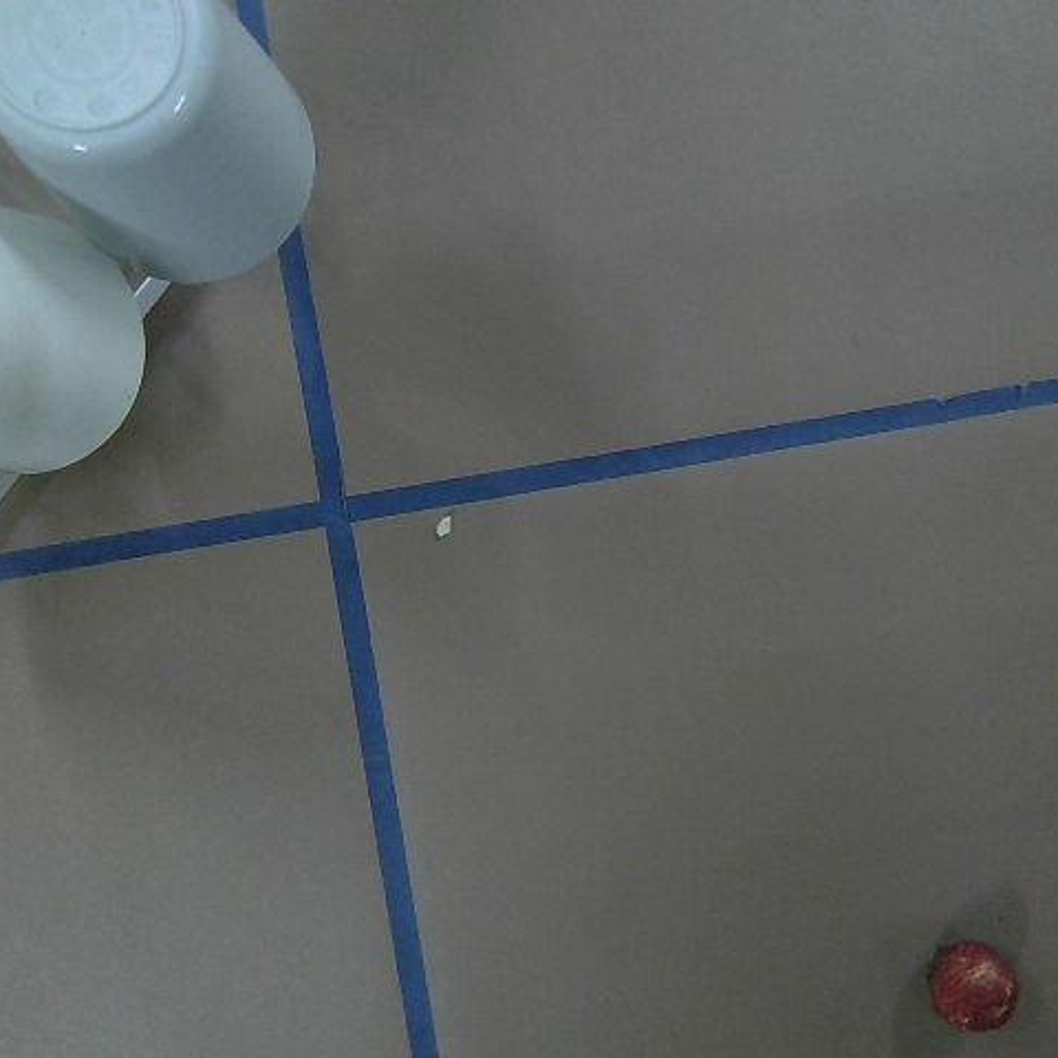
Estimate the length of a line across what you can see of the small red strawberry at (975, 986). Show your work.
Physical size ≈ 3.0 cm
Opposite edges: (931, 986), (1017, 986)
Apparent size = 1017 − 931 = 86 px
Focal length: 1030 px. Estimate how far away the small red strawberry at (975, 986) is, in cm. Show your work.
Distance = focal length × physical size ÷ apparent size = 1030 × 3.0 ÷ 86 = 35.9 cm
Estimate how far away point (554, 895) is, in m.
0.382
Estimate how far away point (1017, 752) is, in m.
0.394
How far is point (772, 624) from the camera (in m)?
0.389
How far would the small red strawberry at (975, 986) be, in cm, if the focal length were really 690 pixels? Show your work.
Distance = focal length × physical size ÷ apparent size = 690 × 3.0 ÷ 86 = 24.1 cm
